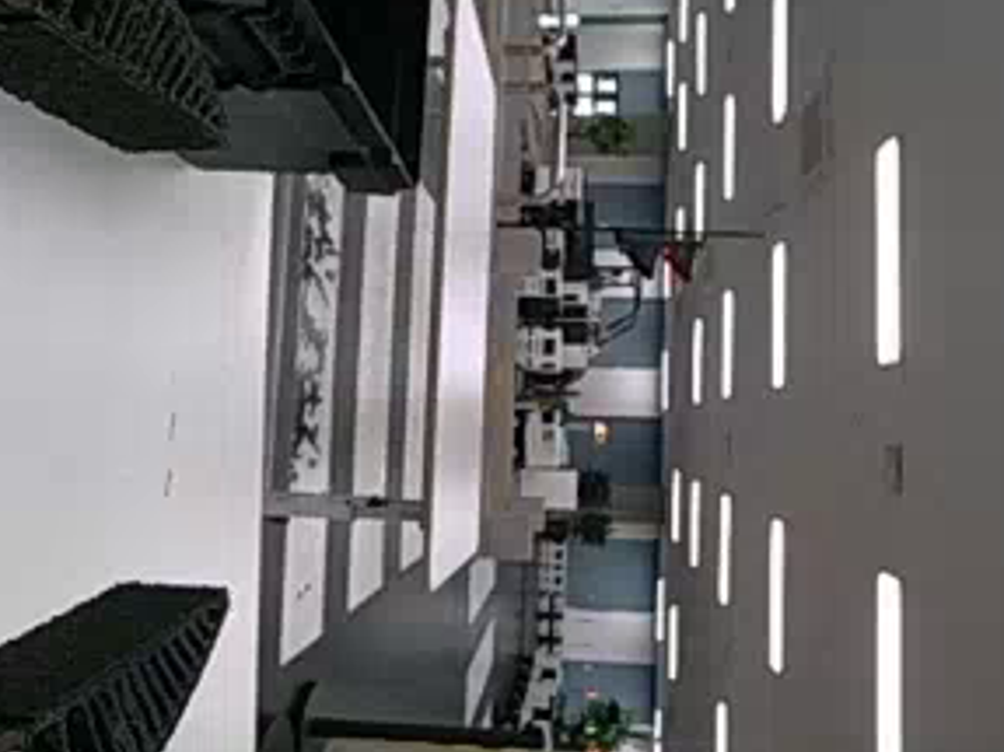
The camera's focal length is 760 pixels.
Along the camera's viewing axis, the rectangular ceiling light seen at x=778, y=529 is 6.51 meters out.
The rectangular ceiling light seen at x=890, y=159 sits 4.26 meters from the camera.
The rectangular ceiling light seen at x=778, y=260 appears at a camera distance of 6.73 meters.
